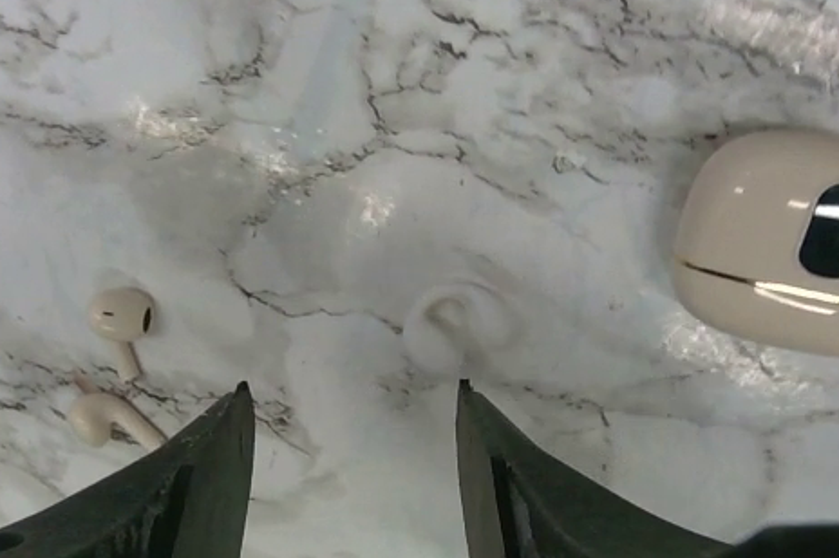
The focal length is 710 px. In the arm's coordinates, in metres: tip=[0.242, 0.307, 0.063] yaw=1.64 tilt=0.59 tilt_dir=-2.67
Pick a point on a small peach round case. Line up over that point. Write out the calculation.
Small peach round case: pixel (818, 235)
Spot straight below the gripper: (405, 331)
Offset right in the picture ≈ 0.089 m
Offset up in the picture ≈ 0.036 m
Picture right, in the arm's axes = (cos(yaw), sin(yaw)) = (cos(1.64), sin(1.64)) = (-0.069, 0.998)
Picture up, in the arm's axes = (-sin(yaw), cos(yaw)) = (-0.998, -0.069)
Move = offset right × picture right + offset up × picture up = 0.089 × (-0.069, 0.998) + 0.036 × (-0.998, -0.069) = (-0.042, 0.086) m
New position = tip + move = (0.242, 0.307) + (-0.042, 0.086) = (0.200, 0.393) m
Distance to move = √((-0.042)² + 0.086²) = 0.096 m
Lined up to begin with (within 0.02 m)? 0.096 ≥ 0.02, so no
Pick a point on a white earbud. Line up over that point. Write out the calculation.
White earbud: pixel (122, 311)
Spot straight below the gripper: (405, 331)
Offset right in the picture ≈ -0.080 m
Offset up in the picture ≈ 0.004 m
Picture right, in the arm's axes = (cos(yaw), sin(yaw)) = (cos(1.64), sin(1.64)) = (-0.069, 0.998)
Picture up, in the arm's axes = (-sin(yaw), cos(yaw)) = (-0.998, -0.069)
Move = offset right × picture right + offset up × picture up = -0.080 × (-0.069, 0.998) + 0.004 × (-0.998, -0.069) = (0.002, -0.080) m
New position = tip + move = (0.242, 0.307) + (0.002, -0.080) = (0.244, 0.227) m
Distance to move = √(0.002² + (-0.080)²) = 0.080 m
Lined up to begin with (within 0.02 m)? 0.080 ≥ 0.02, so no
